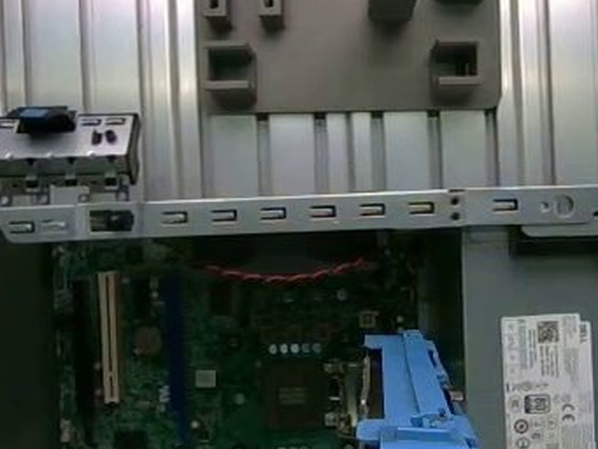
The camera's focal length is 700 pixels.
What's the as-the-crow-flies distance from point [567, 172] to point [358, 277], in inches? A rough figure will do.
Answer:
6 inches.
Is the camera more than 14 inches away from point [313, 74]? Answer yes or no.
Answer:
Yes.
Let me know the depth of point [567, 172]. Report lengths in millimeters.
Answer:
468 millimeters.
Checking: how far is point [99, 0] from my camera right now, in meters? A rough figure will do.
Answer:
0.49 meters.
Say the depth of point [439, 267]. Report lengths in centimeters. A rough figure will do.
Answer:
41 centimeters.
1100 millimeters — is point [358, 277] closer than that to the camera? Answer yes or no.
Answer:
Yes.
